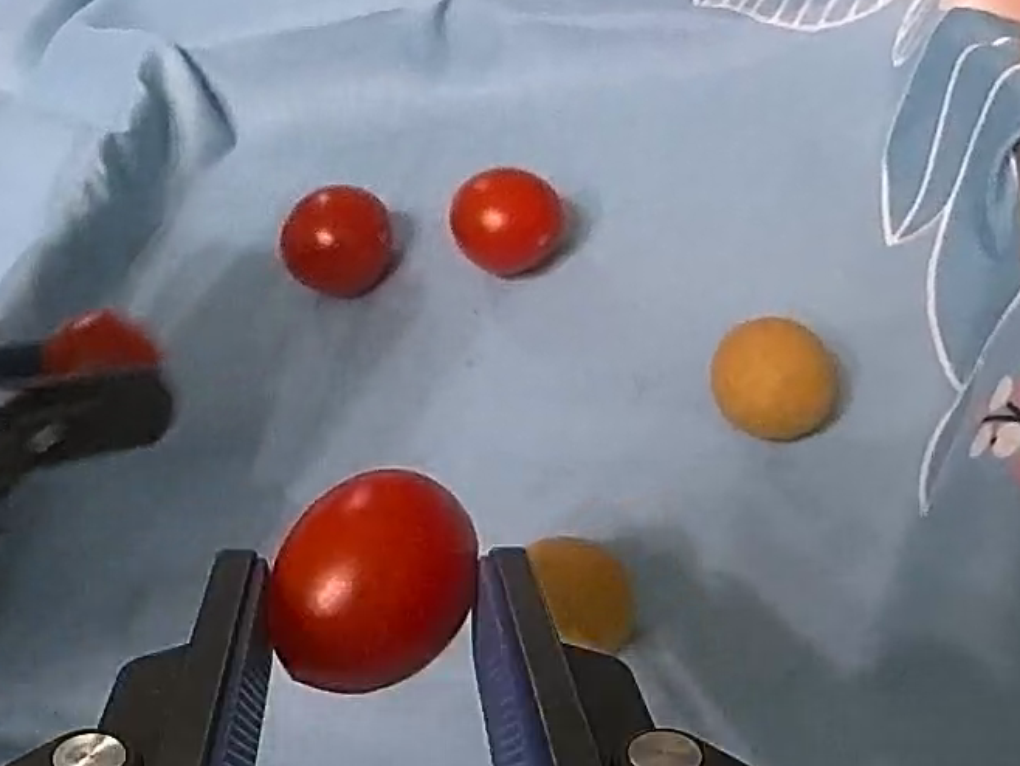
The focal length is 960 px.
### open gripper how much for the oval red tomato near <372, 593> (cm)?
2.5 centimetres

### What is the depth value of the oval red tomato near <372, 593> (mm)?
109 millimetres

